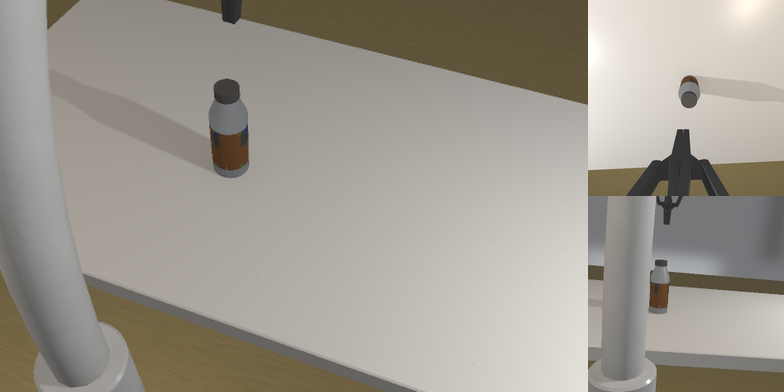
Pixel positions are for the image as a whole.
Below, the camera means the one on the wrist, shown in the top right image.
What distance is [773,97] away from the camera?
0.357 m

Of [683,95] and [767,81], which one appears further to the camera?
[767,81]

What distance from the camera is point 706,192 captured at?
4.754 ft

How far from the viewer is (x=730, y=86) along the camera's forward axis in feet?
1.146

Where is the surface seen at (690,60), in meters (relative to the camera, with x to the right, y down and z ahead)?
(0.012, -0.100, 0.329)

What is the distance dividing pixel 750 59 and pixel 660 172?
0.335 metres

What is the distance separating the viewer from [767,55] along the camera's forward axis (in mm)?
316

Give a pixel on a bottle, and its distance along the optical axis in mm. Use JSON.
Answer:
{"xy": [689, 91], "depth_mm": 230}

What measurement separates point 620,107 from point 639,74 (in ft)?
0.401

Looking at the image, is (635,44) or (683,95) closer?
(683,95)

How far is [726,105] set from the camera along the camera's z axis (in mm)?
371

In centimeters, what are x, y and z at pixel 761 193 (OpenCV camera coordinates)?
(92.2, 115.5, 143.9)

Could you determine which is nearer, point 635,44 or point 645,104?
point 635,44

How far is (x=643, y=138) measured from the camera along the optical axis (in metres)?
0.424

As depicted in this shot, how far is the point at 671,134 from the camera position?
0.415 meters

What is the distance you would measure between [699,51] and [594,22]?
0.257 meters

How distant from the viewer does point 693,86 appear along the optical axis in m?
0.252

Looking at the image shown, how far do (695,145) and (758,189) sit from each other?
1.595 meters
